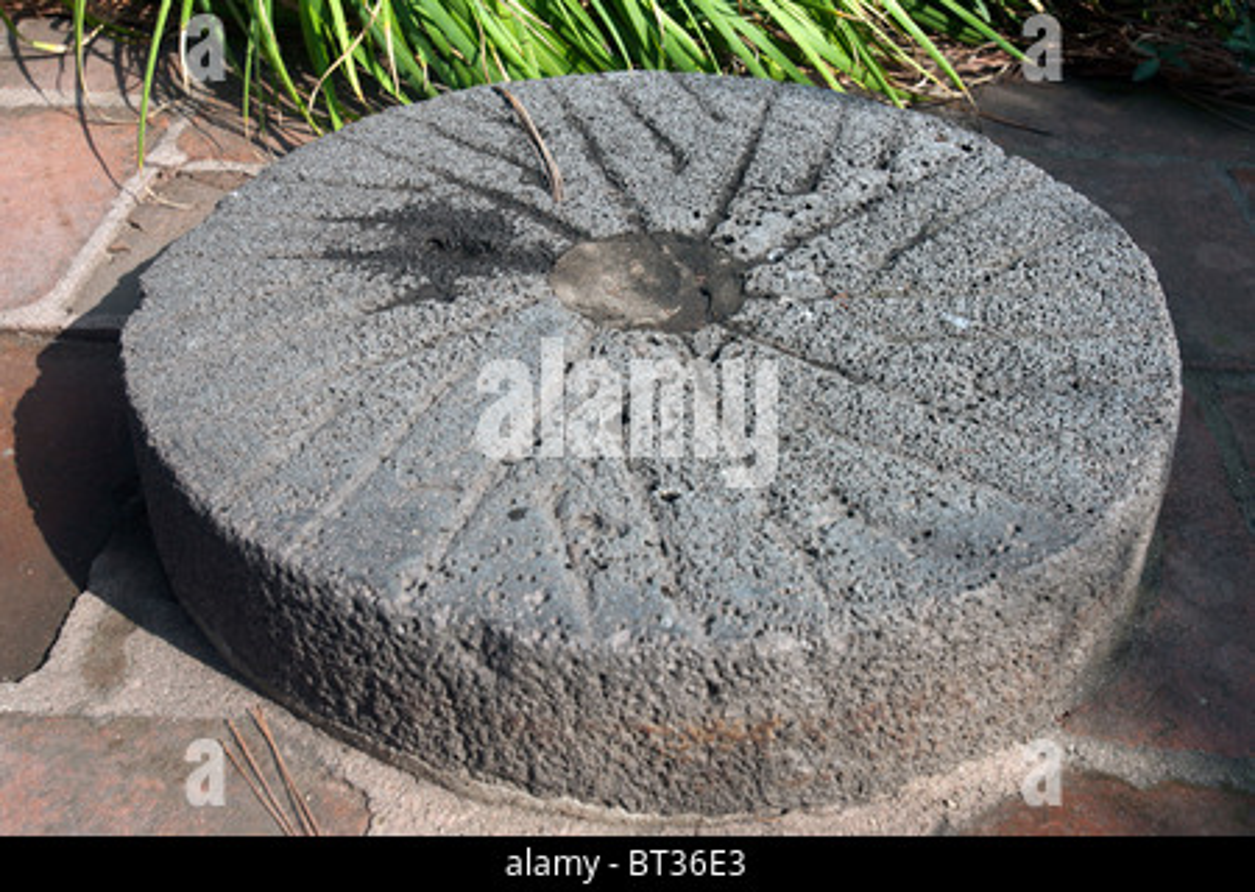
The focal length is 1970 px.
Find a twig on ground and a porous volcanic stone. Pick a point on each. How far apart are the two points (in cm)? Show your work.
Twig on ground: at (285, 776), depth ≈ 109.9 cm
Porous volcanic stone: at (662, 550), depth ≈ 103.6 cm
Difference in the image plane ≈ 24.6 cm
Depth difference = 109.9 − 103.6 = 6.3 cm
Total distance = √(difference in the image plane² + depth difference²) = √(24.6² + 6.3²) = 25.4 cm
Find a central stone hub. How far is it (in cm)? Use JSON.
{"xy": [648, 282], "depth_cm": 120.6}
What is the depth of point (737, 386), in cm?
112.5
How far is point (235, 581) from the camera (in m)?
1.081
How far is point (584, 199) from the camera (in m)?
1.280
